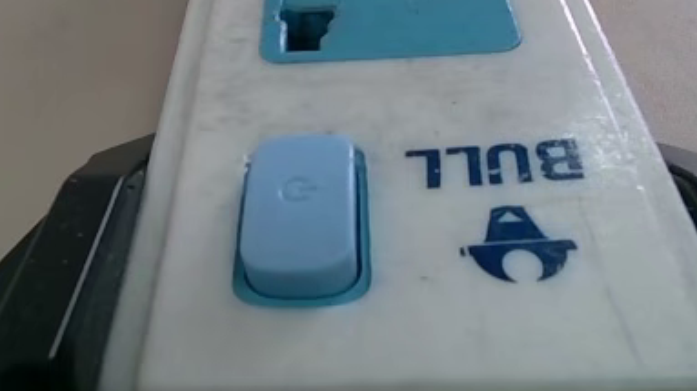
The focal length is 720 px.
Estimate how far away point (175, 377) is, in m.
0.06
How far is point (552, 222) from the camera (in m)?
0.07
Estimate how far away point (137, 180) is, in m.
0.08
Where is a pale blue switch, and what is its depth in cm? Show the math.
Position in the image: (299, 237)
Edges: (242, 217), (357, 217)
Size in the image = 357 - 242 = 115 px
Physical size ≈ 1.0 cm
Depth = focal length × physical size / size in the image = 720 × 1.0 / 115 = 6.3 cm
